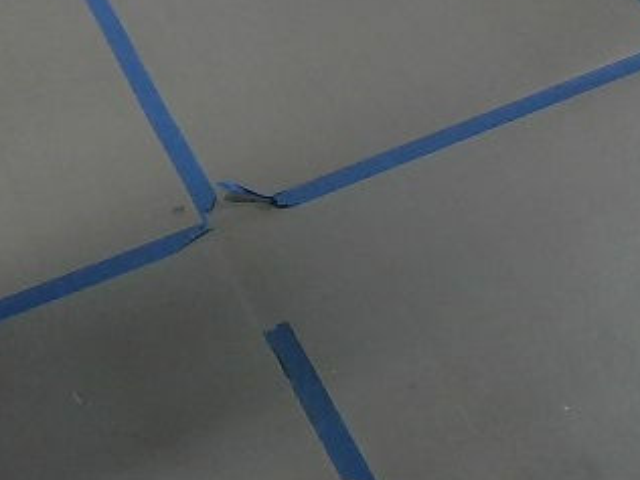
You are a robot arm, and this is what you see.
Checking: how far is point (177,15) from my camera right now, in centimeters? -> 47.3
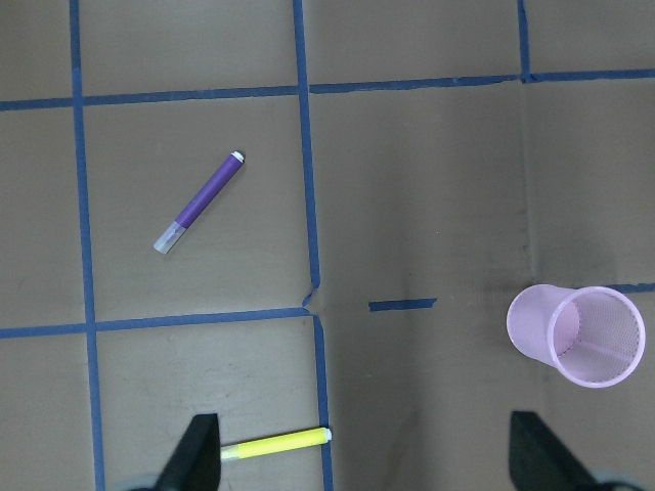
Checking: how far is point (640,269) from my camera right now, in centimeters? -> 52.3
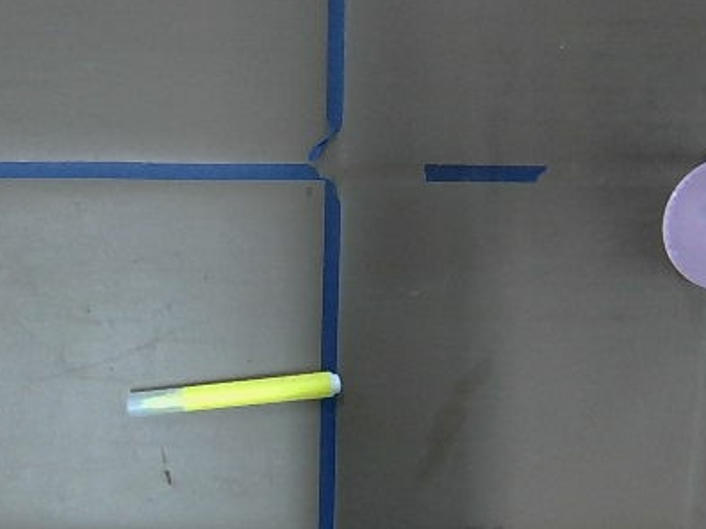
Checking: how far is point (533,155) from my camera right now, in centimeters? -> 51.8
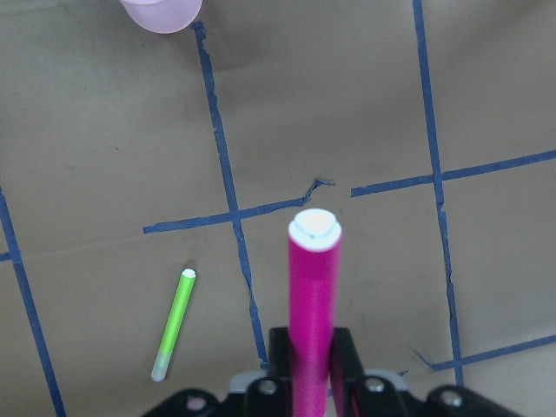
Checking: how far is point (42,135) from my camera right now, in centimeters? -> 41.7
